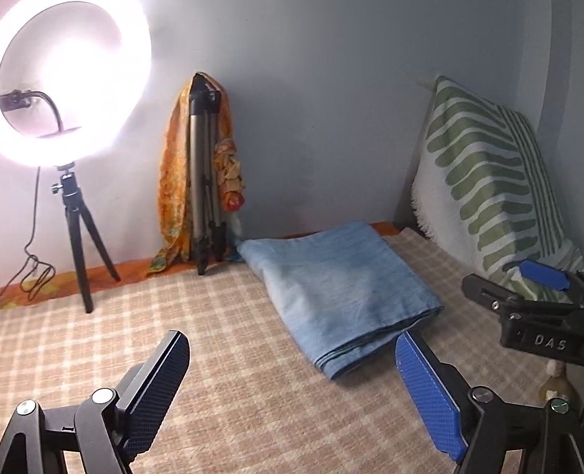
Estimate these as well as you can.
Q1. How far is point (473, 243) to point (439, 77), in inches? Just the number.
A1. 16.1

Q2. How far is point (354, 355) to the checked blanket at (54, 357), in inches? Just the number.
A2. 16.3

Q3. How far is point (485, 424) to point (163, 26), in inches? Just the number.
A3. 20.1

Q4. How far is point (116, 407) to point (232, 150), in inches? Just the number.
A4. 16.6

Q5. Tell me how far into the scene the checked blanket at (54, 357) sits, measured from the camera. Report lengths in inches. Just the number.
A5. 11.9

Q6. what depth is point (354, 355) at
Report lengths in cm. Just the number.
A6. 33.4

